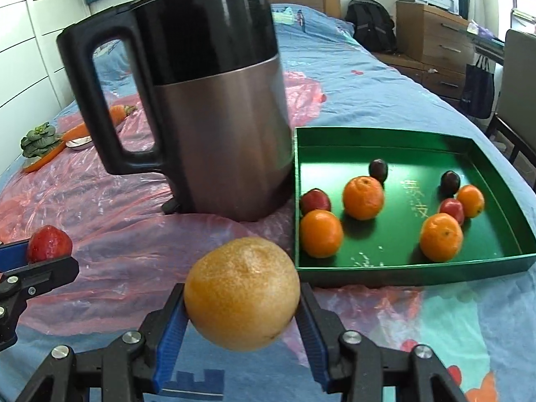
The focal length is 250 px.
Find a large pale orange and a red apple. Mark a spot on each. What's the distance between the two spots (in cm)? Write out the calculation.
Large pale orange: at (243, 289), depth: about 8.7 cm
Red apple: at (48, 242), depth: about 12.5 cm
Offset across the image: about 12.2 cm
Depth offset = 12.5 - 8.7 = 3.8 cm
Straight-line distance = sqrt(offset across the image^2 + depth offset^2) = sqrt(12.2^2 + 3.8^2) = 12.8 cm
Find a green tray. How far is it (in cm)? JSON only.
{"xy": [380, 252], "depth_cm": 20.9}
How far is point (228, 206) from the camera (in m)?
0.255
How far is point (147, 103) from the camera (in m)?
0.191
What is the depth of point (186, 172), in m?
0.236
